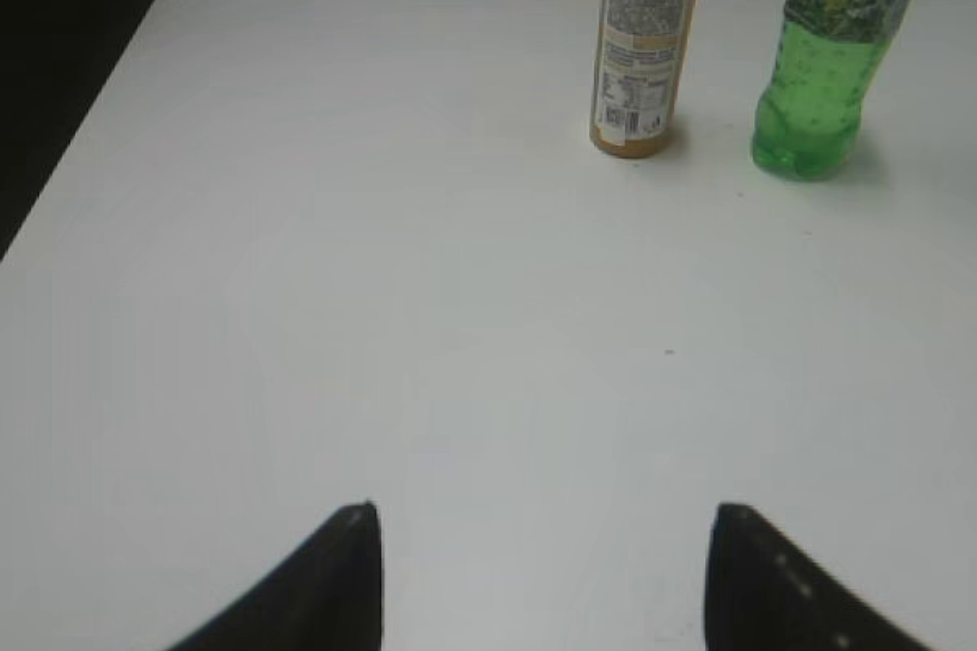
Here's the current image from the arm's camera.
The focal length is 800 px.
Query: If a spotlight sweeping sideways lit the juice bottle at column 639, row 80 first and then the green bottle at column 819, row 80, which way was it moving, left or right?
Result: Right.
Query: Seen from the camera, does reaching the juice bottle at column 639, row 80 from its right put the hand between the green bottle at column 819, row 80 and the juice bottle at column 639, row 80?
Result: Yes.
